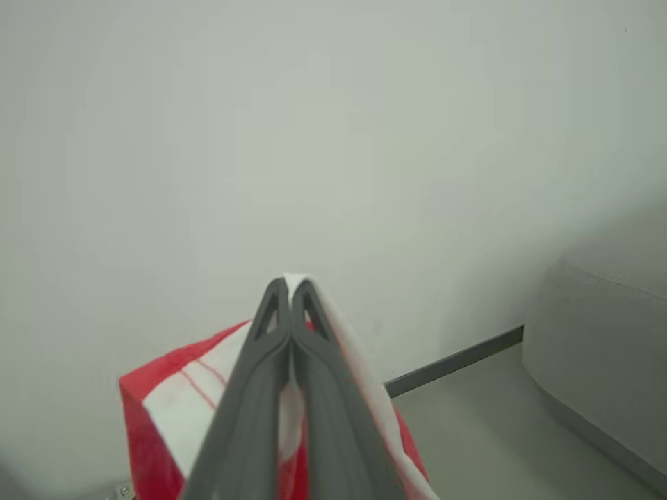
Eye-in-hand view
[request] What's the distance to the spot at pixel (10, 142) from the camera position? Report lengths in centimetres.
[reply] 40.8 centimetres.
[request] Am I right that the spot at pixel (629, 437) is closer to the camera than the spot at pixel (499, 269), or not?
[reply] Yes.
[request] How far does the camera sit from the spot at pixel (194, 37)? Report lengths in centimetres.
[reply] 44.1 centimetres.
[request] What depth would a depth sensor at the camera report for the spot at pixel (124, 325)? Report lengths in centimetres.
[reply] 53.9 centimetres.
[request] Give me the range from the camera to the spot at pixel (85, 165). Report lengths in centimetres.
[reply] 44.9 centimetres.
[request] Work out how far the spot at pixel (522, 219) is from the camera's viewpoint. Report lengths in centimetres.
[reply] 72.5 centimetres.
